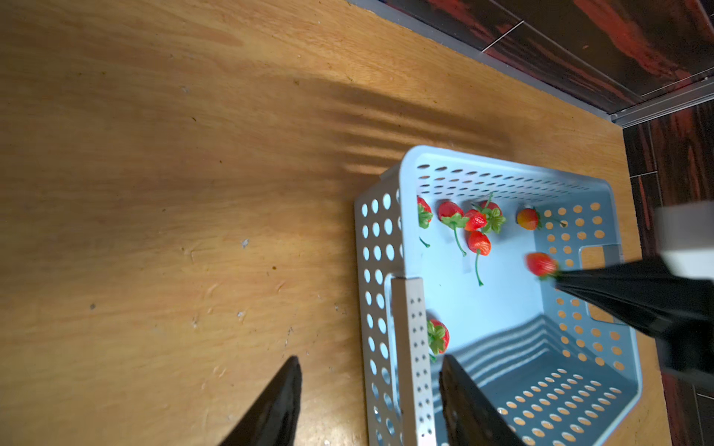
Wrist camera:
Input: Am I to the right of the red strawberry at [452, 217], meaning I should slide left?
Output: no
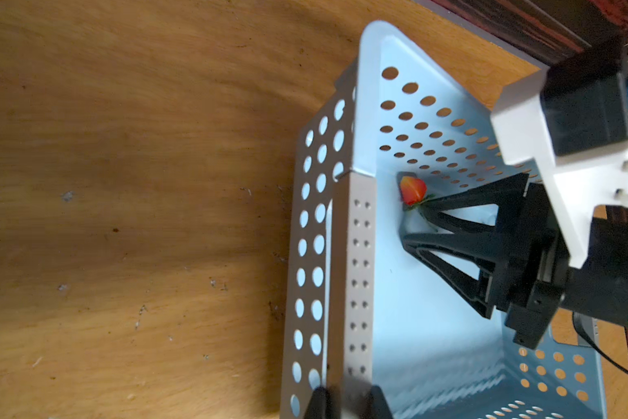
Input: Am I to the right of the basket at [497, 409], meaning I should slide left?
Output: no
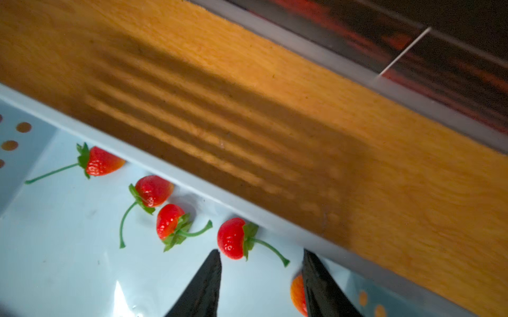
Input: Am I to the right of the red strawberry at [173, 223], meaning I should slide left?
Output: yes
